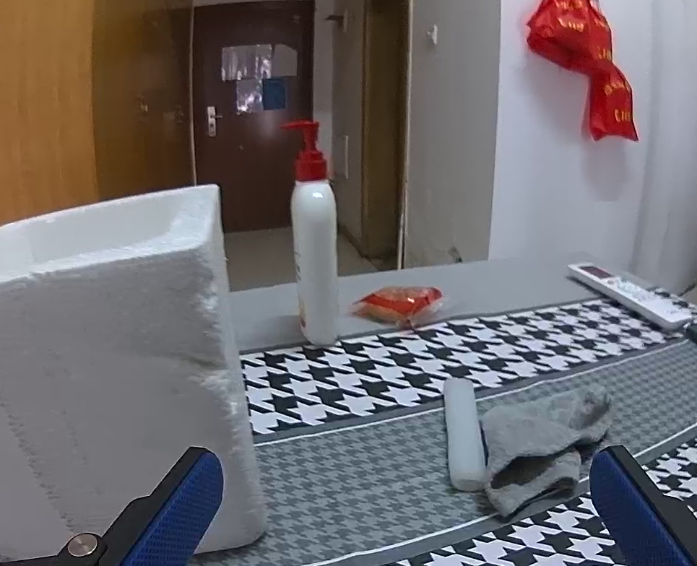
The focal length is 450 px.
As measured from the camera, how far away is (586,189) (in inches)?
57.77

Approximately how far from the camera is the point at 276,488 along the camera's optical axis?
0.245m

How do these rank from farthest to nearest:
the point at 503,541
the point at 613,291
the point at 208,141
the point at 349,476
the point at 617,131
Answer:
the point at 208,141 → the point at 617,131 → the point at 613,291 → the point at 349,476 → the point at 503,541

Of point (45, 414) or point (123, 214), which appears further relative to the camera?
point (123, 214)

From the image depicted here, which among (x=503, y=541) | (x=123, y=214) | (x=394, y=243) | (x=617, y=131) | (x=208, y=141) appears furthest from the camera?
(x=208, y=141)

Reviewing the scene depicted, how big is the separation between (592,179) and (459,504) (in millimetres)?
1584

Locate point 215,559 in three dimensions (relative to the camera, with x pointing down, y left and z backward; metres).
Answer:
(0.142, 0.075, -0.194)

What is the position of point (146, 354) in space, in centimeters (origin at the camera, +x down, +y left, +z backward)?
(2.5, 7.6, -15.3)

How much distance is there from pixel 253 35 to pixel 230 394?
3884 millimetres

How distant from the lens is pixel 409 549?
0.648 ft

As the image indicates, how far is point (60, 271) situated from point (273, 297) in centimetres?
38.8

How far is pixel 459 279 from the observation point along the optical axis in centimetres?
55.3

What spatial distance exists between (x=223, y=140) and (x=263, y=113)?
40.7cm

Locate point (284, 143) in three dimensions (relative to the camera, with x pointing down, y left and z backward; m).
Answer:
(-1.209, 0.574, -3.702)

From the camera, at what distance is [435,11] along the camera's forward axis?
5.308ft

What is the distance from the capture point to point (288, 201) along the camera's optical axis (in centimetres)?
388.7

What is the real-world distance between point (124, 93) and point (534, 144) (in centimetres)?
152.7

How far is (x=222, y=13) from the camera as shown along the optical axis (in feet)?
10.420

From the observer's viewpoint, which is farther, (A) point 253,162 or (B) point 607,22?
(A) point 253,162

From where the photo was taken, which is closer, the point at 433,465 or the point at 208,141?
the point at 433,465

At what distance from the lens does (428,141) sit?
184.8cm

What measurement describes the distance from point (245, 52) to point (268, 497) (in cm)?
384.2

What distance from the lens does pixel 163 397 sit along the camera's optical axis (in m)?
0.161
